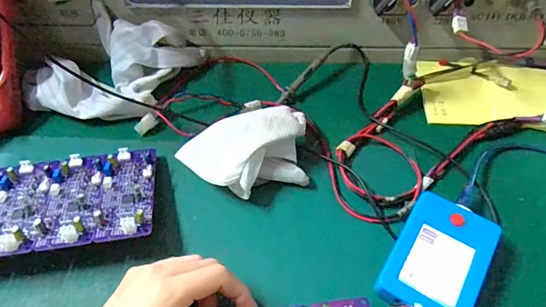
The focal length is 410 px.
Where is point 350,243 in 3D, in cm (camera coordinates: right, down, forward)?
(6.9, 8.0, 37.5)

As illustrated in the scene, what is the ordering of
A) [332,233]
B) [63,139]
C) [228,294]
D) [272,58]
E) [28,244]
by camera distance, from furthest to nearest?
[272,58] → [63,139] → [332,233] → [28,244] → [228,294]

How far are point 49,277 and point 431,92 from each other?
0.45 m

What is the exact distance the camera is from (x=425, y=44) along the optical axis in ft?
1.65

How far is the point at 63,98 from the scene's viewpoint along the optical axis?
44.3 cm

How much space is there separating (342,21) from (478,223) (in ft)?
0.88

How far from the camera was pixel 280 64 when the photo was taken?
51.6 cm

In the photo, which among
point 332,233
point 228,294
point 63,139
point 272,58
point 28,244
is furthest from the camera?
point 272,58

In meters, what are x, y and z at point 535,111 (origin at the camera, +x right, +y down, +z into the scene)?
(0.281, -0.045, 0.461)

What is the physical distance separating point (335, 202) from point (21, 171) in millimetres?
306

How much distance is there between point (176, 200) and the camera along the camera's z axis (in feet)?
1.30

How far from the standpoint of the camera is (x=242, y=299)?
300mm

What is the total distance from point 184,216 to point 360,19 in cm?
30.2

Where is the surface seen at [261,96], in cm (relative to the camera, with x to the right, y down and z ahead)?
(-1.3, -6.7, 48.5)

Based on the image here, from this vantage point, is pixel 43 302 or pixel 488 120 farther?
pixel 488 120

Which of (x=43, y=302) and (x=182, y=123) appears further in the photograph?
(x=182, y=123)

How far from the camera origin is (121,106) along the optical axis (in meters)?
0.44

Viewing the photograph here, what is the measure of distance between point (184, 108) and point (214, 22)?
11.2 centimetres

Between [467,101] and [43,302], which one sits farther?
[467,101]

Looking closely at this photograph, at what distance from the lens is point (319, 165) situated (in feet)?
1.39

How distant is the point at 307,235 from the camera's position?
1.258 ft

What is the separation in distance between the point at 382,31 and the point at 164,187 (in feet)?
1.02

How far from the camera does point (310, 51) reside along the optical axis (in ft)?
1.65
